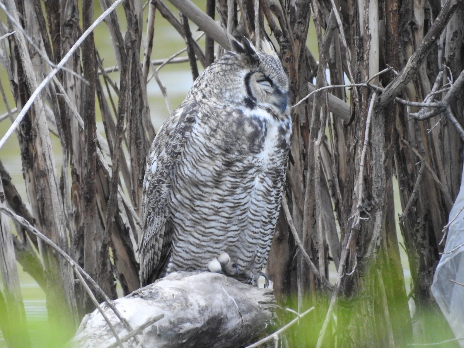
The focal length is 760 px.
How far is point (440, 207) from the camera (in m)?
1.43
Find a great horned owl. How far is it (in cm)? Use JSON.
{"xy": [219, 169], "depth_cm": 130.4}
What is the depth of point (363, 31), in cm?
127.8
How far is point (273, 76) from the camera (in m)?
1.32
